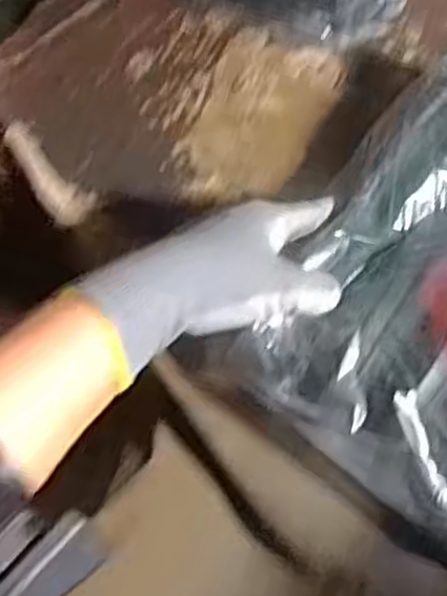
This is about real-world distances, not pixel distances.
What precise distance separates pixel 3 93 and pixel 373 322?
1.162ft

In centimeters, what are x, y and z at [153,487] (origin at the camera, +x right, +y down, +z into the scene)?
(-4.5, 12.4, 54.9)

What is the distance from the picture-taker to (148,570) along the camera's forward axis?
0.527m

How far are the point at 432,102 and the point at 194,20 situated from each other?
257mm

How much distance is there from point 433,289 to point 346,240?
0.060 meters

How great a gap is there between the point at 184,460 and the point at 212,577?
0.076 metres

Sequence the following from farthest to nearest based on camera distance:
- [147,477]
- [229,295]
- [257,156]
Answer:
[257,156] → [147,477] → [229,295]

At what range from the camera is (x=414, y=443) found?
0.424m

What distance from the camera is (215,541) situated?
1.749 feet

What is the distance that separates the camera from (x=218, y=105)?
25.33 inches

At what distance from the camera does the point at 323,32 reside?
63.8 cm

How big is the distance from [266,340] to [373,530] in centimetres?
13.4

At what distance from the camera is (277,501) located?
0.521 m

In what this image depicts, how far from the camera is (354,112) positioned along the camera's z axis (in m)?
0.635

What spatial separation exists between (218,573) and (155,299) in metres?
0.214

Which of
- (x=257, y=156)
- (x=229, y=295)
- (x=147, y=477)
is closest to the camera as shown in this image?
(x=229, y=295)

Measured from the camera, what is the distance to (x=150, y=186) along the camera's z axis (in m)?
0.611

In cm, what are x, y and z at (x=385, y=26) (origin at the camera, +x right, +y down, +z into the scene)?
(14.1, -23.6, 67.7)

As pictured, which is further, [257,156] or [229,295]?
[257,156]

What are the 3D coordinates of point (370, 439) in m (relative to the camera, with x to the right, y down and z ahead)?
(0.081, 0.077, 0.439)

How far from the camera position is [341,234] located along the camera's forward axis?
1.572 ft

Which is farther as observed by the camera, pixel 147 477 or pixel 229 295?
pixel 147 477
